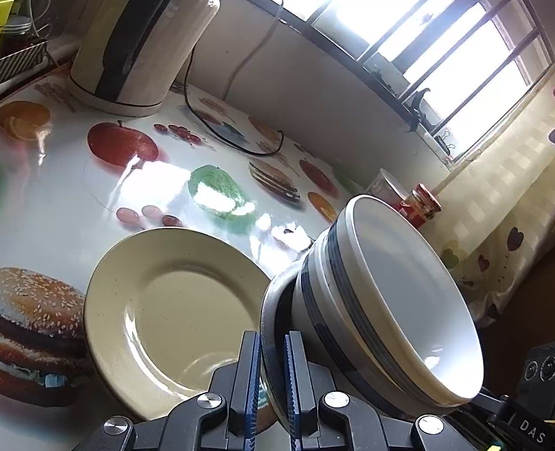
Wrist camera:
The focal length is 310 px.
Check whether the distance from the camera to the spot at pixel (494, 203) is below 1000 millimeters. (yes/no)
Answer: Yes
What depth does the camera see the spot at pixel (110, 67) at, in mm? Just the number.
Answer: 239
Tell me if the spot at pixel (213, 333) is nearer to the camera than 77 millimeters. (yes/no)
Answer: No
